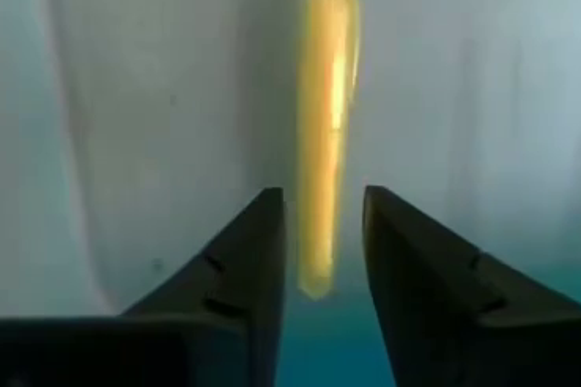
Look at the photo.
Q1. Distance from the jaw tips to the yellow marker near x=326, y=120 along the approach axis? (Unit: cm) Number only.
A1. 2.7

